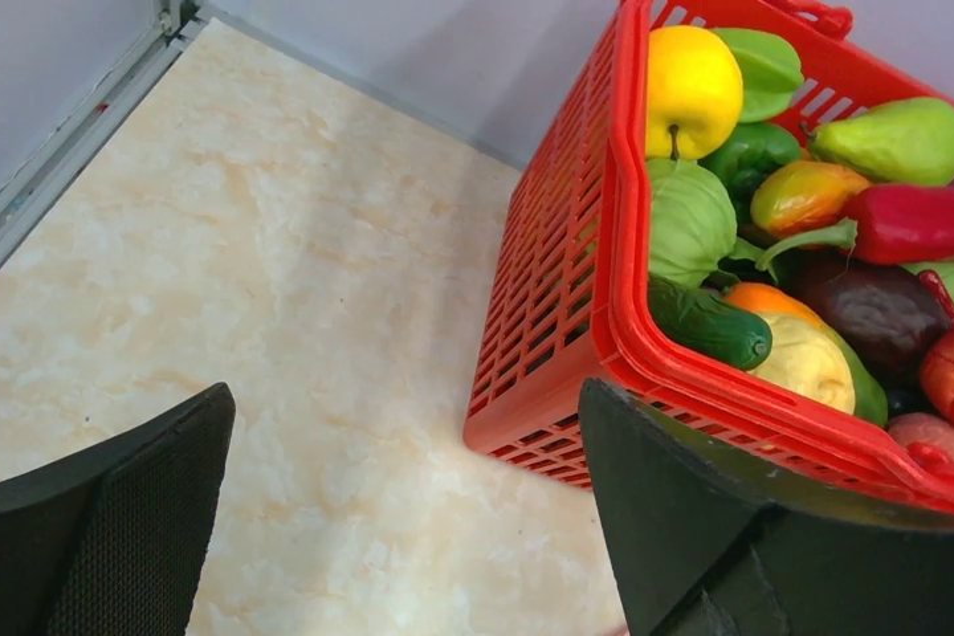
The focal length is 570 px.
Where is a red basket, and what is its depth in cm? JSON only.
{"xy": [622, 265], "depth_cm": 22.2}
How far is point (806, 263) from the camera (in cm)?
36.1
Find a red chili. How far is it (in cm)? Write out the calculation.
Location: (912, 223)
Opposite edges: (857, 193), (860, 259)
Size in the image = sqrt((860 - 857)^2 + (259 - 193)^2) = 66 px
Real size ≈ 3.8 cm
Depth = focal length * real size / size in the image = 570 * 3.8 / 66 = 32.8 cm
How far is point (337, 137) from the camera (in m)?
0.514
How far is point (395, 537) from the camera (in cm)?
38.4
